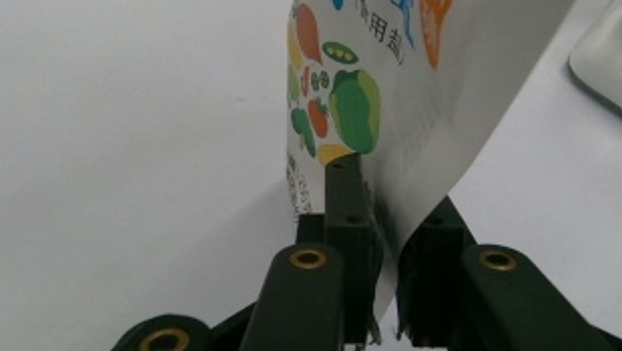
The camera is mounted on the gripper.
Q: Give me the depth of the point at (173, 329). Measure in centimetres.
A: 6.1cm
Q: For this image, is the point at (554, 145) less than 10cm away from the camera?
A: Nope
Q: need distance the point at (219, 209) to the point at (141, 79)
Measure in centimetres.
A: 7.3cm
